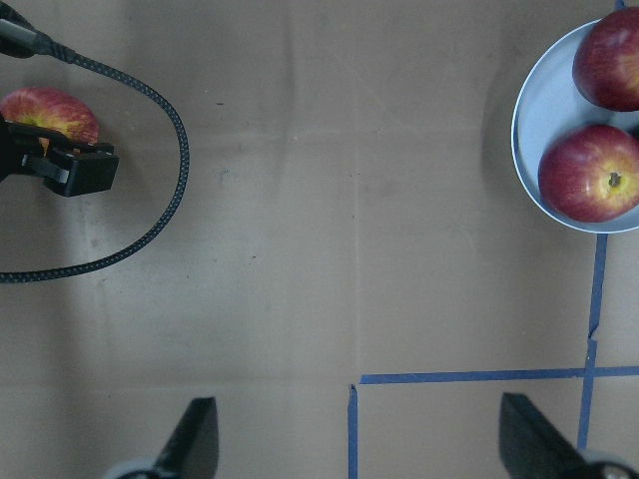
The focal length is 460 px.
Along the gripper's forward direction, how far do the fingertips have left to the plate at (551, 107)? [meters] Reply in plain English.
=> Approx. 0.26 m.
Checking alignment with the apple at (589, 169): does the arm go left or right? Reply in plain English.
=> That's right.
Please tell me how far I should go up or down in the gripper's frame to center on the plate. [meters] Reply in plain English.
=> Around 0.15 m up, I think.
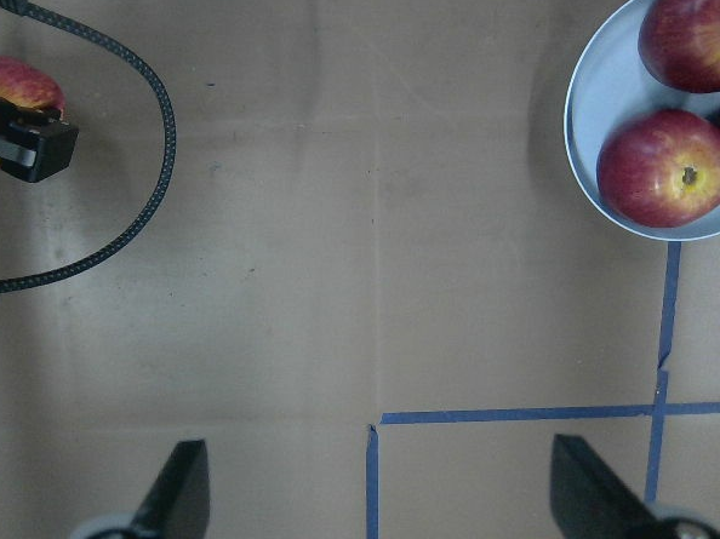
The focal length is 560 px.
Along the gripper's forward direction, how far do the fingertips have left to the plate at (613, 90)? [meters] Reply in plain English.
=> Approx. 0.26 m.
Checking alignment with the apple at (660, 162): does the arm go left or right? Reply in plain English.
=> That's right.
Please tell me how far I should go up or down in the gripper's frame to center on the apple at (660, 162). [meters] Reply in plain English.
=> Around 0.09 m up, I think.
